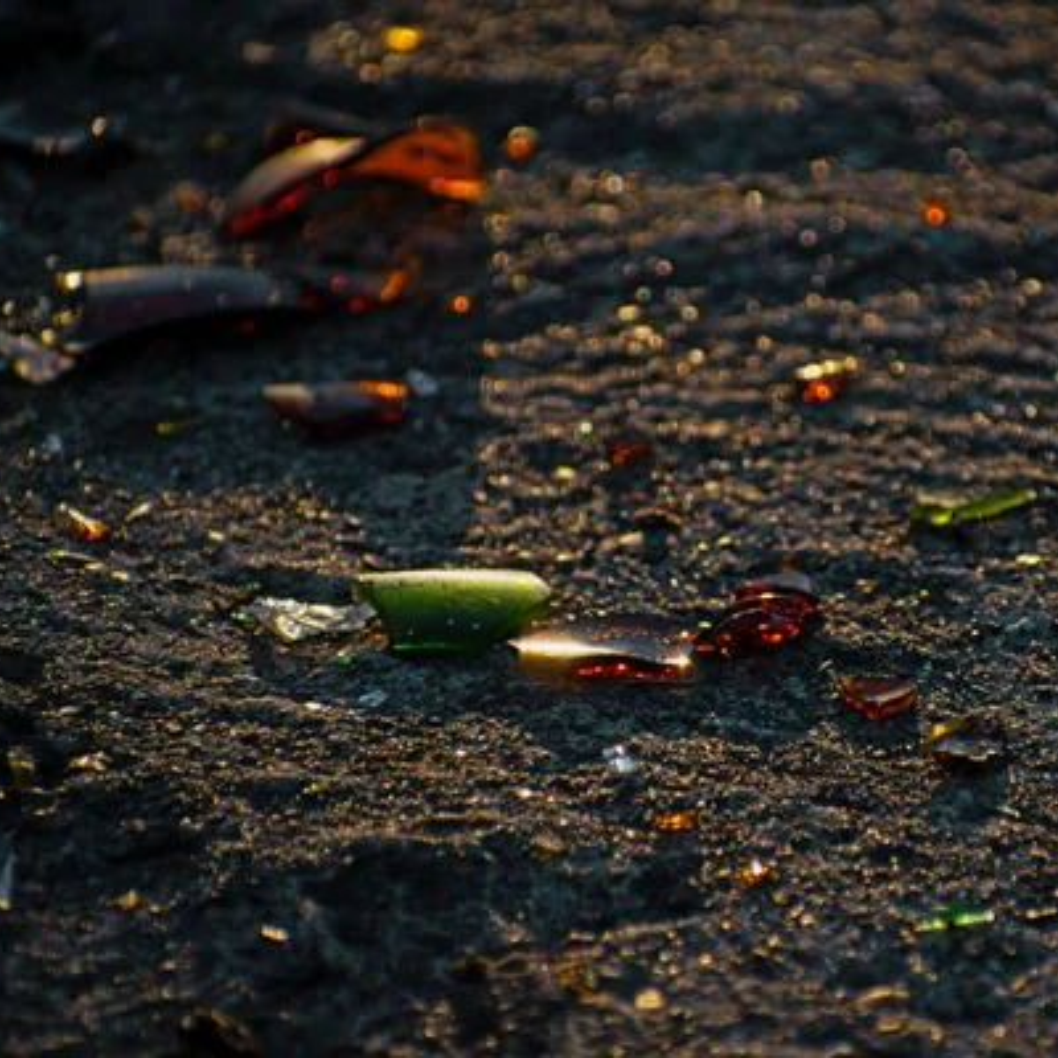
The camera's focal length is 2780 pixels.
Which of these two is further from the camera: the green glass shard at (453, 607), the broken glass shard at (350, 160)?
The broken glass shard is deeper.
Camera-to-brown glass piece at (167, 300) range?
Its depth is about 640 millimetres.
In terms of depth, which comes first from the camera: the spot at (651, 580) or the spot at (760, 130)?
Should be the spot at (651, 580).
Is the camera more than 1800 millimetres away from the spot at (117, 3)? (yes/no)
No
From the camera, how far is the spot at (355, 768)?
Roughly 521 millimetres.
